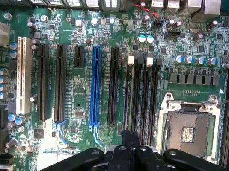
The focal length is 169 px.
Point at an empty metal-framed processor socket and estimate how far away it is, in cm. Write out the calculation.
Pixel: (189, 127)
Edge pixels: (158, 124), (218, 129)
Size in pixels = sqrt((218 - 158)^2 + (129 - 124)^2) = 60 px
Physical size: about 7.8 cm
Depth = focal length * physical size / size in pixels = 169 * 7.8 / 60 = 22.0 cm
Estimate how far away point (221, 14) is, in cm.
19.9
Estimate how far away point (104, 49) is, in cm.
19.9
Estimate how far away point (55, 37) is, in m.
0.197
